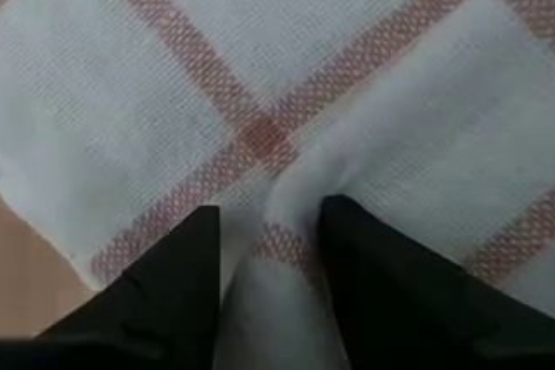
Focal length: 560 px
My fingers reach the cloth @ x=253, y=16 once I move 1 cm to the left, 4 cm up and 1 cm forward.
